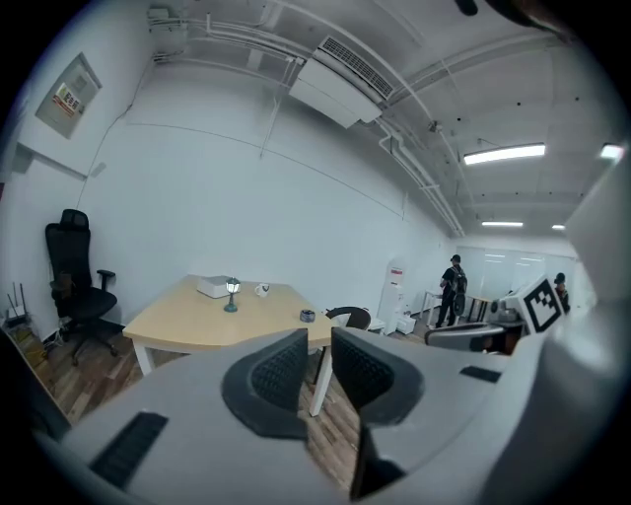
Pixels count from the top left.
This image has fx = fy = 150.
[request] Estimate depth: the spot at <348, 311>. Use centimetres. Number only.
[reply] 163.7
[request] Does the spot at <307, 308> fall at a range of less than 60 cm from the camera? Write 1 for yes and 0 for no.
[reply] 0
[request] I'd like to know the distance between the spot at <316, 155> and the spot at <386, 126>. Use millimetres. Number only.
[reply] 1050
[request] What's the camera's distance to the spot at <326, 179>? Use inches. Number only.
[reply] 70.5
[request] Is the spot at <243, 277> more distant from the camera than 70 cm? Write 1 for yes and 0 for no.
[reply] 1
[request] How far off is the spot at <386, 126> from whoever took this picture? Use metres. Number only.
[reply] 1.534
